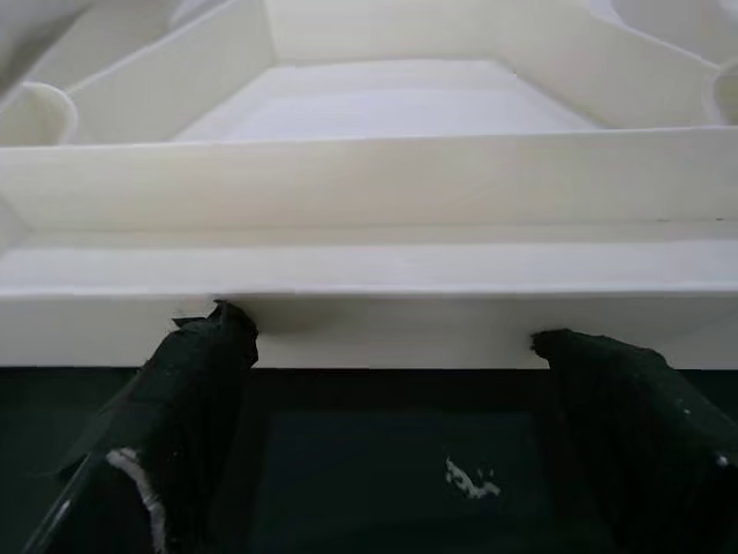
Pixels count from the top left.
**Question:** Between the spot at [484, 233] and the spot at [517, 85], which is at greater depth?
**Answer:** spot at [517, 85]

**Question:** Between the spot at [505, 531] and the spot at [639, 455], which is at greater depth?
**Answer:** spot at [505, 531]

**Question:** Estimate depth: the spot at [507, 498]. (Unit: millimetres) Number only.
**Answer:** 104

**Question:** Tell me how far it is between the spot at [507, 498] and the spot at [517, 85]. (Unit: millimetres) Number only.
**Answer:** 189

